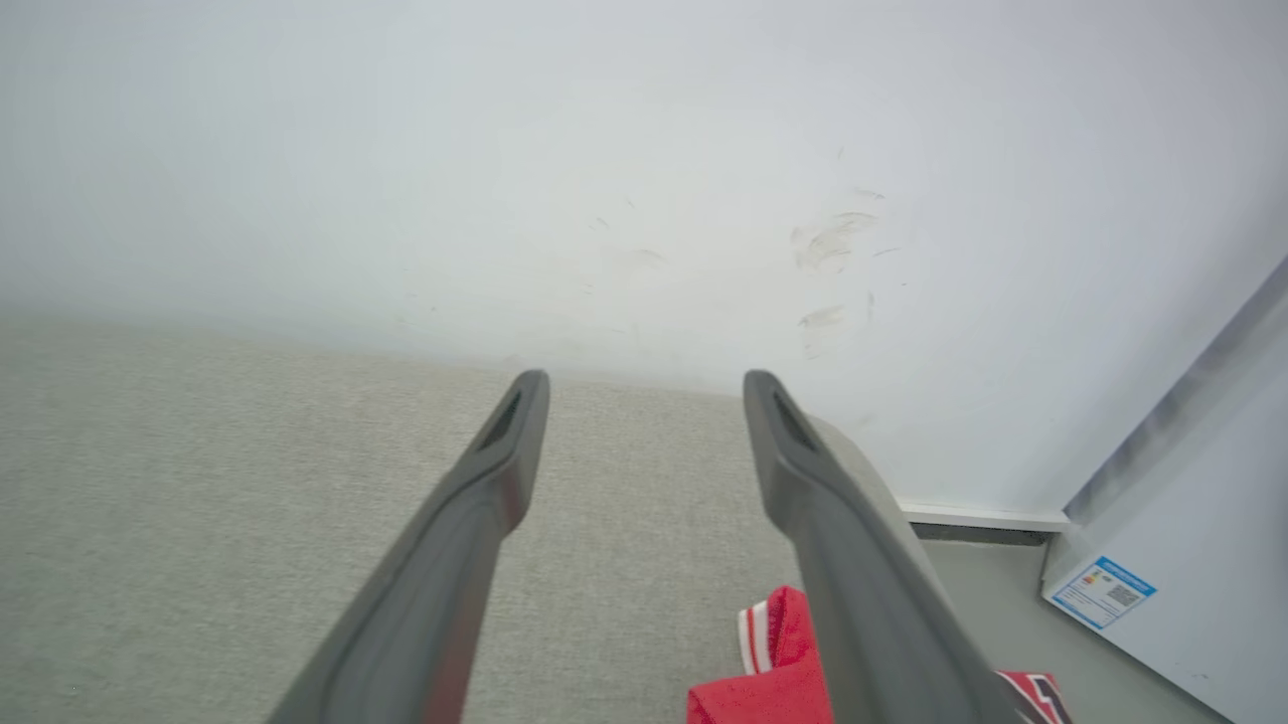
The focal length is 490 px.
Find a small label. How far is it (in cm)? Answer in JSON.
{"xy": [1100, 594], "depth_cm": 66.6}
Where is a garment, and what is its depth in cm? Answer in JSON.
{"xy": [770, 688], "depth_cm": 21.4}
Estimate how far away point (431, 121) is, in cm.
45.0
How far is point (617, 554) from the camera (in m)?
0.28
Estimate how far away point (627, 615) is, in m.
0.26
